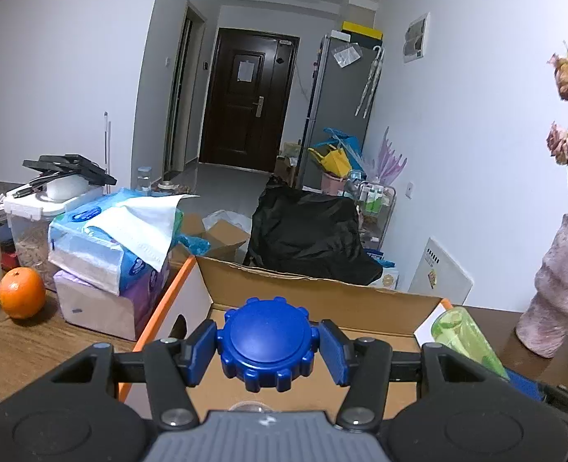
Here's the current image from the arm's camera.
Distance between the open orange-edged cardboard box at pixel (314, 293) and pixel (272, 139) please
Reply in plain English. The open orange-edged cardboard box at pixel (314, 293) and pixel (272, 139) are 4.40 m apart.
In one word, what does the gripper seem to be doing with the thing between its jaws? Holding
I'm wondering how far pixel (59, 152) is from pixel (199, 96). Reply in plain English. Measured in 3D, the distance from pixel (199, 96) to pixel (59, 152) is 2.31 m.
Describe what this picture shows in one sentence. A black gripper holds a ridged blue cap above an open cardboard box on a wooden table, with tissue packs and an orange fruit to the left and a dark door in the background.
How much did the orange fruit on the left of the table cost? I can't tell its price from the photo.
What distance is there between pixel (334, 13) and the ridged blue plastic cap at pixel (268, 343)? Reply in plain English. The segment joining pixel (334, 13) and the ridged blue plastic cap at pixel (268, 343) has a length of 4.74 m.
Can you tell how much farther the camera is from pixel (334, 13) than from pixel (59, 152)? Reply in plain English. The extra depth of pixel (334, 13) over pixel (59, 152) is 1.35 m.
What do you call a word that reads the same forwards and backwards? A word that reads the same in both directions is called a palindrome.
